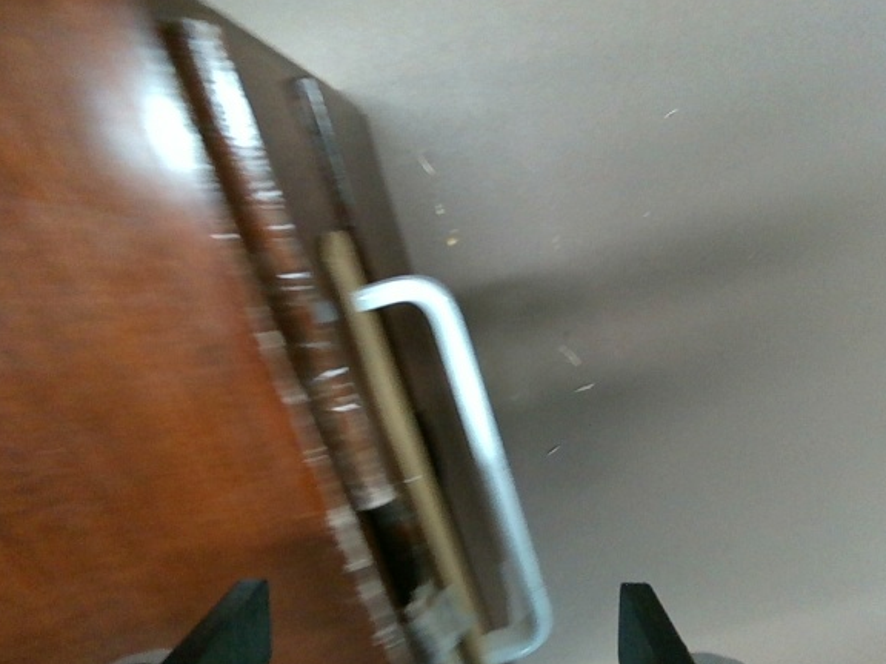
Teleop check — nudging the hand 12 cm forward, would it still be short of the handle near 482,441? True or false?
False.
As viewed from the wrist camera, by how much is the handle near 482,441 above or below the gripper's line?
Up by 3 cm.
